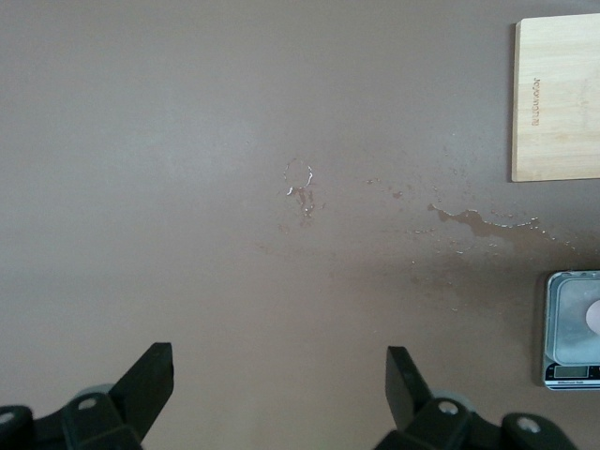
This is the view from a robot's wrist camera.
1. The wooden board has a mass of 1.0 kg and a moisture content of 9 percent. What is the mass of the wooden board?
The wooden board has a mass of 1.0 kg.
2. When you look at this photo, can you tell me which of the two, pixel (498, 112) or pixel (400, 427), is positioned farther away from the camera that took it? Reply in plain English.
It would be pixel (498, 112).
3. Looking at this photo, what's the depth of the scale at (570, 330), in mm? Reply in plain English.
Estimated at 566 mm.
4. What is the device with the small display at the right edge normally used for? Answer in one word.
Weighing
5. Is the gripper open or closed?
The gripper is open.
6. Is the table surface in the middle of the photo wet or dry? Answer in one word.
Wet
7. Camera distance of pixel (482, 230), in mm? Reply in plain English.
Roughly 589 mm from the viewpoint.
